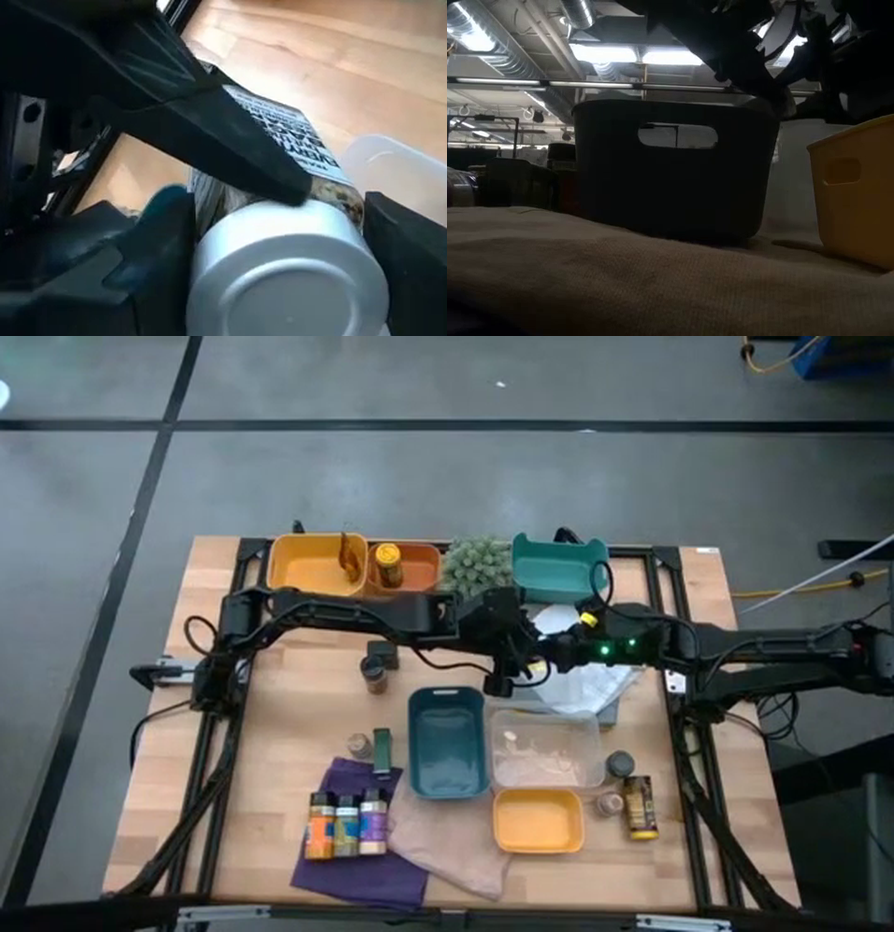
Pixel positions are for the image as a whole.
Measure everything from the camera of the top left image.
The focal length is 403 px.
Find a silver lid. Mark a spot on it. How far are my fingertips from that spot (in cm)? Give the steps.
Where the fingertips would meet: at (284, 212), depth ~ 10.9 cm
Silver lid: at (282, 292), depth ~ 8.1 cm
Ahead = object depth - fingertip depth = 8.1 - 10.9 = -2.8 cm
Right of the fingertips ~ -0.3 cm
Down from the fingertips ~ 1.1 cm
Straight-line distance = sqrt(ahead**2 + right**2 + down**2) = sqrt((-2.8)**2 + (-0.3)**2 + 1.1**2) = 3.0 cm
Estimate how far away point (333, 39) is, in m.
0.388
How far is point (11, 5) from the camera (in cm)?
8.6
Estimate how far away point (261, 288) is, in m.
0.080
